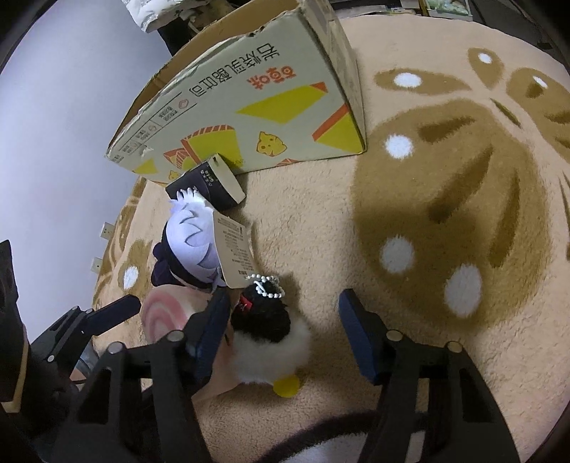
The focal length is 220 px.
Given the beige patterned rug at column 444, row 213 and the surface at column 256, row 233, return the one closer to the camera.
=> beige patterned rug at column 444, row 213
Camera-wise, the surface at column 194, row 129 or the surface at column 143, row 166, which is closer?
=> surface at column 194, row 129
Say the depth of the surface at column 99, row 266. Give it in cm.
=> 91
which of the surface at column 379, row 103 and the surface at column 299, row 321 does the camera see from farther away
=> surface at column 379, row 103
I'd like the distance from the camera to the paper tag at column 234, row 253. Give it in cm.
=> 14
